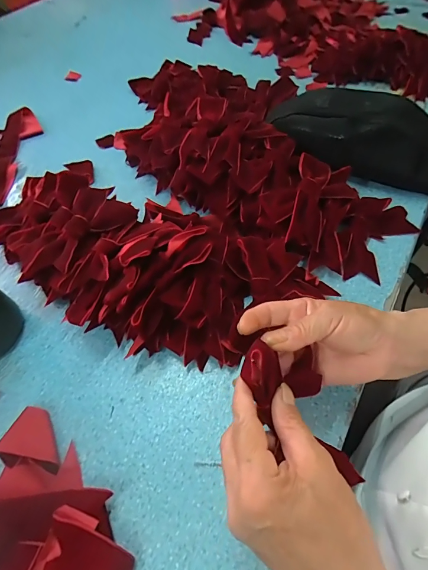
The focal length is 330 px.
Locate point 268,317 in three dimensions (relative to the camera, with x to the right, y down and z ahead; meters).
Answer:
(0.047, 0.026, 0.284)

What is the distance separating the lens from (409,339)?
0.267m

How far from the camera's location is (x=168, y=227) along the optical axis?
0.370m

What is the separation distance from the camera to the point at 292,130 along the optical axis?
44.8 cm

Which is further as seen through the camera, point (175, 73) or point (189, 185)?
point (175, 73)

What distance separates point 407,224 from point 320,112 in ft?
0.627

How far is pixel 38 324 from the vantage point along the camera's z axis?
1.291 feet

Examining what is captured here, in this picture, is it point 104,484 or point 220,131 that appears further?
point 220,131

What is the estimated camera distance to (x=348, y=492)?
7.65 inches

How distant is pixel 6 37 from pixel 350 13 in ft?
2.843

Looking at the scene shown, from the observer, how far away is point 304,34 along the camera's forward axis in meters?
0.702

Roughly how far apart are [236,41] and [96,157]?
460mm

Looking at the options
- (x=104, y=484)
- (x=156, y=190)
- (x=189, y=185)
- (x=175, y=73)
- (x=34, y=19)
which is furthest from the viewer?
(x=34, y=19)

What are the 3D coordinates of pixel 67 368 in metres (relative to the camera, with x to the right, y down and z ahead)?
(-0.152, 0.085, 0.364)

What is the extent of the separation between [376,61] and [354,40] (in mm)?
80

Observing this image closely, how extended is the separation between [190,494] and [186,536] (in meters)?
0.027

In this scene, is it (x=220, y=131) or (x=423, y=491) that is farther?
(x=220, y=131)

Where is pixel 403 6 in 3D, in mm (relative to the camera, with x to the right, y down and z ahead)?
(452, -665, 722)

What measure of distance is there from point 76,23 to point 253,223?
896mm

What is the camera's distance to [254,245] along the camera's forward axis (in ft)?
1.191

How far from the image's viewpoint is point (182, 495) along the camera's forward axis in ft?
0.965

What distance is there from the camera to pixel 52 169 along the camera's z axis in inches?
21.09

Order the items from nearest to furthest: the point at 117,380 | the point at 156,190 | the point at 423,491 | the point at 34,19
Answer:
the point at 423,491
the point at 117,380
the point at 156,190
the point at 34,19
